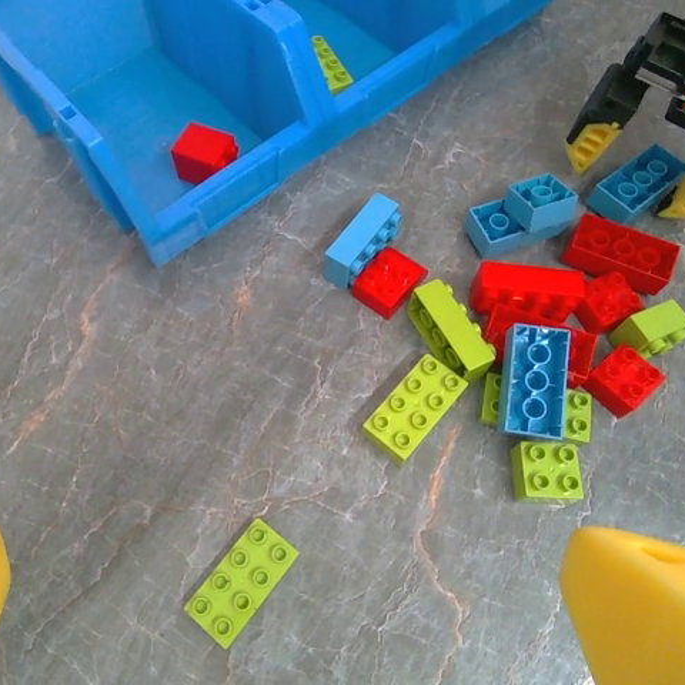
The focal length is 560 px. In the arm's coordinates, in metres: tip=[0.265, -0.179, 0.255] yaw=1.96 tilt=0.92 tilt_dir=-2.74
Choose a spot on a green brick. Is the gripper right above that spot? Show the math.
Green brick: at (249, 571)
Going straight down, the gripper lands at: (298, 605)
Offset right in the picture ≈ -0.028 m
Offset up in the picture ≈ 0.017 m
Picture right, in the arm's axes = (cos(yaw), sin(yaw)) = (cos(1.96), sin(1.96)) = (-0.379, 0.925)
Picture up, in the arm's axes = (-sin(yaw), cos(yaw)) = (-0.925, -0.379)
Move = offset right × picture right + offset up × picture up = -0.028 × (-0.379, 0.925) + 0.017 × (-0.925, -0.379) = (-0.005, -0.032) m
New position = tip + move = (0.265, -0.179) + (-0.005, -0.032) = (0.260, -0.211) m
Distance to move = √((-0.005)² + (-0.032)²) = 0.032 m
Lined up (within 0.02 m)? 0.032 ≥ 0.02, so no
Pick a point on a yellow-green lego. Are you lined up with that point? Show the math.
Yellow-green lego: at (430, 388)
Going straight down, the gripper lands at: (298, 605)
Offset right in the picture ≈ 0.083 m
Offset up in the picture ≈ 0.118 m
Picture right, in the arm's axes = (cos(yaw), sin(yaw)) = (cos(1.96), sin(1.96)) = (-0.379, 0.925)
Picture up, in the arm's axes = (-sin(yaw), cos(yaw)) = (-0.925, -0.379)
Move = offset right × picture right + offset up × picture up = 0.083 × (-0.379, 0.925) + 0.118 × (-0.925, -0.379) = (-0.141, 0.032) m
New position = tip + move = (0.265, -0.179) + (-0.141, 0.032) = (0.124, -0.147) m
Distance to move = √((-0.141)² + 0.032²) = 0.145 m
Lined up (within 0.02 m)? 0.145 ≥ 0.02, so no
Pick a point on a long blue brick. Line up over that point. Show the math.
Long blue brick: at (373, 229)
Going straight down, the gripper lands at: (298, 605)
Offset right in the picture ≈ 0.056 m
Offset up in the picture ≈ 0.230 m
Picture right, in the arm's axes = (cos(yaw), sin(yaw)) = (cos(1.96), sin(1.96)) = (-0.379, 0.925)
Picture up, in the arm's axes = (-sin(yaw), cos(yaw)) = (-0.925, -0.379)
Move = offset right × picture right + offset up × picture up = 0.056 × (-0.379, 0.925) + 0.230 × (-0.925, -0.379) = (-0.234, -0.035) m
New position = tip + move = (0.265, -0.179) + (-0.234, -0.035) = (0.031, -0.214) m
Distance to move = √((-0.234)² + (-0.035)²) = 0.237 m
Lined up before the move (within 0.02 m)? 0.237 ≥ 0.02, so no
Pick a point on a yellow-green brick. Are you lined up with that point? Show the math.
Yellow-green brick: at (655, 328)
Going straight down, the gripper lands at: (298, 605)
Offset right in the picture ≈ 0.219 m
Offset up in the picture ≈ 0.148 m
Picture right, in the arm's axes = (cos(yaw), sin(yaw)) = (cos(1.96), sin(1.96)) = (-0.379, 0.925)
Picture up, in the arm's axes = (-sin(yaw), cos(yaw)) = (-0.925, -0.379)
Move = offset right × picture right + offset up × picture up = 0.219 × (-0.379, 0.925) + 0.148 × (-0.925, -0.379) = (-0.220, 0.146) m
New position = tip + move = (0.265, -0.179) + (-0.220, 0.146) = (0.045, -0.033) m
Distance to move = √((-0.220)² + 0.146²) = 0.264 m
Lined up (within 0.02 m)? 0.264 ≥ 0.02, so no
